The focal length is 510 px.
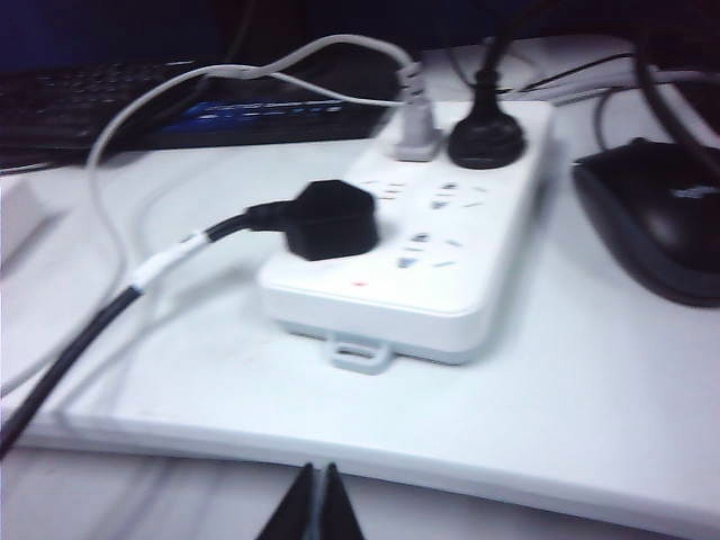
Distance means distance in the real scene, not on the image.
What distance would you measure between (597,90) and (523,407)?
0.938ft

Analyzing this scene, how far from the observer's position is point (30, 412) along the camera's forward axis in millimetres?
182

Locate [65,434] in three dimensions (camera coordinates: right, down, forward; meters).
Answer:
(-0.116, 0.064, 0.198)

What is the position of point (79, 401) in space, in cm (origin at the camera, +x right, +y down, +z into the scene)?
(-10.9, 5.0, 19.6)

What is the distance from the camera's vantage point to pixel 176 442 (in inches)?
7.31

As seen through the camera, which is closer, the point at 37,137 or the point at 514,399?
the point at 514,399

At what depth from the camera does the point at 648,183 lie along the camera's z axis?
20.3 centimetres

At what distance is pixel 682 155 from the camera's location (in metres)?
0.208

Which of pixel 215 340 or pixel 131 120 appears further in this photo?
pixel 131 120

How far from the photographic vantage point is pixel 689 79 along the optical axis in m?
0.367

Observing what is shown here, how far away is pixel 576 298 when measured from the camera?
20.5 cm

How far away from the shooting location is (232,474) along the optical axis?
0.722 feet

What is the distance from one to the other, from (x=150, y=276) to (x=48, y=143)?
0.229 metres

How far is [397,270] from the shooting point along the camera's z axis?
0.188 metres

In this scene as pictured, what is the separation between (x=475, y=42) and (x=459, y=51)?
3.2 centimetres

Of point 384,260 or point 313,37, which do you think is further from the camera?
point 313,37

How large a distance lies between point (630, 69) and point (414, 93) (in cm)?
23.8
